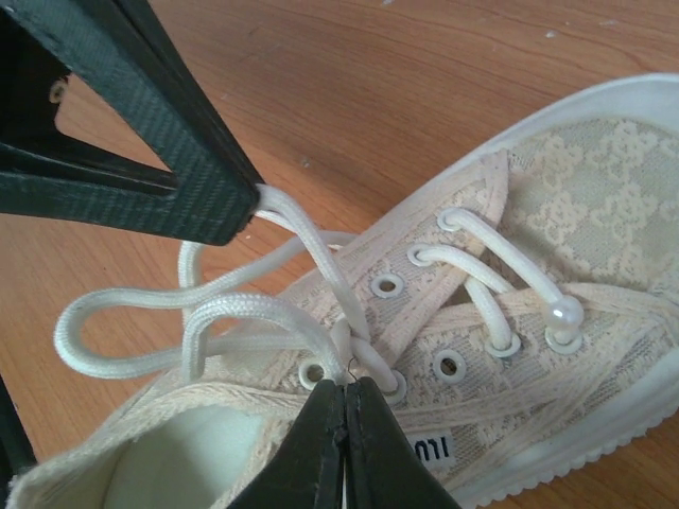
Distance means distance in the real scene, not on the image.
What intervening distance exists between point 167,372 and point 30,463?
14.8 centimetres

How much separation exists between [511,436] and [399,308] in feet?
0.138

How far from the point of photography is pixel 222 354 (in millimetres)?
113

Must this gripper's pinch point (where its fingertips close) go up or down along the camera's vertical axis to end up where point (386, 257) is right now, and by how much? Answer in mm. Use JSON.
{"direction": "up", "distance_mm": 33}

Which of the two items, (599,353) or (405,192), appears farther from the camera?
(405,192)

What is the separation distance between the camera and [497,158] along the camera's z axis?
131 millimetres

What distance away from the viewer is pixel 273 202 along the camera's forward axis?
9.1 cm

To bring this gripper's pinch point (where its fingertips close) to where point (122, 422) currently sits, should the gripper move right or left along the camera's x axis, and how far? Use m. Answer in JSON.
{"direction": "left", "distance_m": 0.060}

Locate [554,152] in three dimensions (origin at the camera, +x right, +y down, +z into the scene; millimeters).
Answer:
(67, -32, 130)

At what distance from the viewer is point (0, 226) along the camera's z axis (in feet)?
0.983

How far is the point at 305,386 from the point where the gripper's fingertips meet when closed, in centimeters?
1.4

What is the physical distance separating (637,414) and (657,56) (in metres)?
0.160

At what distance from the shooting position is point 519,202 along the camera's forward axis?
0.446 ft

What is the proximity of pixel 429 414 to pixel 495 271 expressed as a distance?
0.146 feet

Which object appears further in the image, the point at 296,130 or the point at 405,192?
the point at 296,130

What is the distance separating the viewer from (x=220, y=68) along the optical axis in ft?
0.933

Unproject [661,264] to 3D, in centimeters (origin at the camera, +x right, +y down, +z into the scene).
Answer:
(8.5, 0.3, 10.9)

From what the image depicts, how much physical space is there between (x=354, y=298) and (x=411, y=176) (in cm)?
10.9

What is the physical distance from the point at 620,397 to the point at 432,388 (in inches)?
1.82

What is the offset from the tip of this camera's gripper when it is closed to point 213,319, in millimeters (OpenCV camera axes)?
(-30, -18, 1)

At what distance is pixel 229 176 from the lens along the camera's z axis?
0.276 feet

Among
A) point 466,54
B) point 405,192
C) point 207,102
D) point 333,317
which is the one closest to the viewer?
point 207,102

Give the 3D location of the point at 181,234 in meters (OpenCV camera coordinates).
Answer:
(-0.034, -0.004, 0.089)

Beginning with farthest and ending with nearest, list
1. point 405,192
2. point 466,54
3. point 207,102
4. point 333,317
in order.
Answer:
point 466,54 → point 405,192 → point 333,317 → point 207,102

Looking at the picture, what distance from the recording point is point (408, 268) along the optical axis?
4.76 inches

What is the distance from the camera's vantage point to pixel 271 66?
10.47 inches

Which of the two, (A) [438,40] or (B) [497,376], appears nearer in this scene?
(B) [497,376]
